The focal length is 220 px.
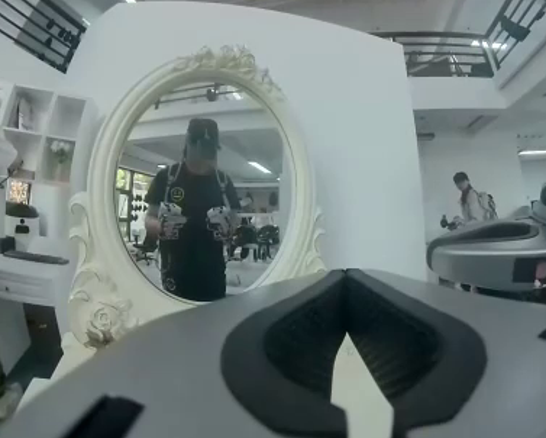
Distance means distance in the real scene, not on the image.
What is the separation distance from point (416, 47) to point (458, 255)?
13.000ft

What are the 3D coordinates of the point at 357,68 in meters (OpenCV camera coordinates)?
(0.395, -0.755, 0.880)

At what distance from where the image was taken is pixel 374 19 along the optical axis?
11.655ft

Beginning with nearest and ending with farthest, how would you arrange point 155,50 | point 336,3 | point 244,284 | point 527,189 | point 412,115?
point 244,284
point 412,115
point 155,50
point 527,189
point 336,3

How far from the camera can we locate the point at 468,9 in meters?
1.858

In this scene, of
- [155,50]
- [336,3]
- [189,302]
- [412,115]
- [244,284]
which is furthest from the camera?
[336,3]

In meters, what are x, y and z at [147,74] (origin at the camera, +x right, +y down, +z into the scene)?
(-0.318, -0.311, 0.439)

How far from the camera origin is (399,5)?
2.969 m

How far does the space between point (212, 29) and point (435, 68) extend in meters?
3.110

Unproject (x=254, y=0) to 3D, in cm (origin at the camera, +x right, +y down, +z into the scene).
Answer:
(-85.3, -512.2, 382.7)

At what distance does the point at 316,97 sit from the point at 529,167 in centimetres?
495.7

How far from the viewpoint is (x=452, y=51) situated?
6.432 ft

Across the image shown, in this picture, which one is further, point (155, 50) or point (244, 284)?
point (155, 50)

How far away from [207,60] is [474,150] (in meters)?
4.357

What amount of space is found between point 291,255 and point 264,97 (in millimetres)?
461

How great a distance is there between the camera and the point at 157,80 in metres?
0.448

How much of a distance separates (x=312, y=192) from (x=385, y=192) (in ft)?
1.365

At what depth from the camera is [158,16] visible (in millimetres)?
1480

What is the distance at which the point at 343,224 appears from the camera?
0.892 m

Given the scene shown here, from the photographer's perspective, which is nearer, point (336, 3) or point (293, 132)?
point (293, 132)

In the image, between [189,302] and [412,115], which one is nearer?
[189,302]

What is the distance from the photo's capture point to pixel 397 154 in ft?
2.752

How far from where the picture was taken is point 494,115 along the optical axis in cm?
175.0
